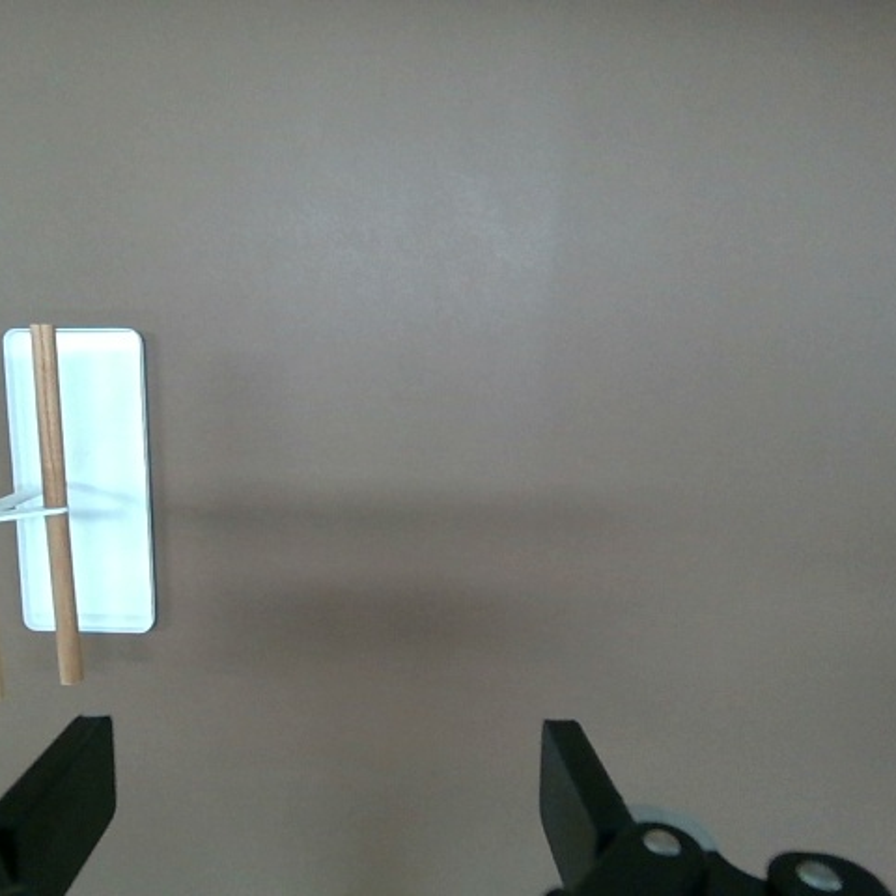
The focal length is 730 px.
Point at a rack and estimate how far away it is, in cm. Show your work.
Pixel: (55, 495)
Endpoints: (37, 326), (70, 684)
Span in the image = sqrt((70 - 37)**2 + (684 - 326)**2) = 360 px
Physical span ~ 23.6 cm
Depth = focal length * physical span / span in the image = 730 * 23.6 / 360 = 47.9 cm
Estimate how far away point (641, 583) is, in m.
0.557
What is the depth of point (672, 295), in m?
0.522
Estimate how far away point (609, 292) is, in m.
0.524
